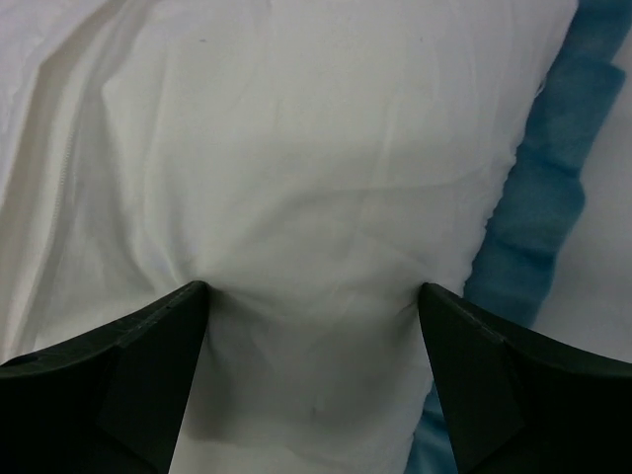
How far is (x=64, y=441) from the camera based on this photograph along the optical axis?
0.067m

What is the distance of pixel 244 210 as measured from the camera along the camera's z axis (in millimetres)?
146

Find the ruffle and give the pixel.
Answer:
(553, 197)

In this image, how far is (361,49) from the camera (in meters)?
0.141

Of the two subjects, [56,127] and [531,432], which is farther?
[56,127]

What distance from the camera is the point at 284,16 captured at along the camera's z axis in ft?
0.490

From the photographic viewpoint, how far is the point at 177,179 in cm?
15.6

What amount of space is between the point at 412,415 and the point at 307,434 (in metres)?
0.041

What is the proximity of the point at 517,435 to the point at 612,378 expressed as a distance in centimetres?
3.1

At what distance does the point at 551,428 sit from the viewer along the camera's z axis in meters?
0.064

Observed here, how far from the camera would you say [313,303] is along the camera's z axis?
0.463 ft

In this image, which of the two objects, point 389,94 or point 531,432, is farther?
point 389,94

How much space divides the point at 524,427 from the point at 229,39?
0.160m

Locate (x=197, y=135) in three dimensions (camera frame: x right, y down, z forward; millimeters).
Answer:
(-45, -40, 153)

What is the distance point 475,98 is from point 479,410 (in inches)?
3.91

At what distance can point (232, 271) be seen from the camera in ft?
0.481

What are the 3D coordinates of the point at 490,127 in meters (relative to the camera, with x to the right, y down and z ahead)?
(0.062, -0.038, 0.134)
